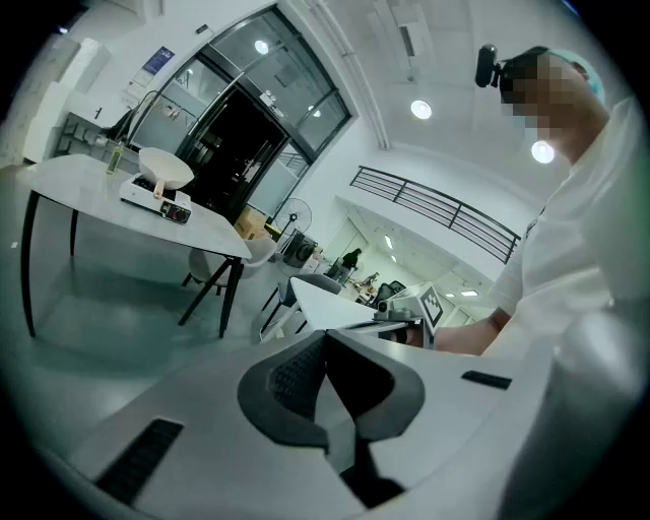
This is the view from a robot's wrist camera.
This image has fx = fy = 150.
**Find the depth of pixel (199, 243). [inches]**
Along the camera's viewing axis, pixel (199, 243) is 21.9 in out.

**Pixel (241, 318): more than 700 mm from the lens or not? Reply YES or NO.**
YES

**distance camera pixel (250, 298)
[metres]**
The z-distance from the camera to pixel (250, 298) is 1.720 m.

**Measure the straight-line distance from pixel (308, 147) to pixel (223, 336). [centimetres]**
The 3D distance between pixel (308, 147) and pixel (223, 336) comes to 403.0 cm.

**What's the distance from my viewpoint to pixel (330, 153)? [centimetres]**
Along the camera's viewing axis, pixel (330, 153) is 345.8 cm out.

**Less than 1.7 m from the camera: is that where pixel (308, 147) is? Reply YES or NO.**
NO

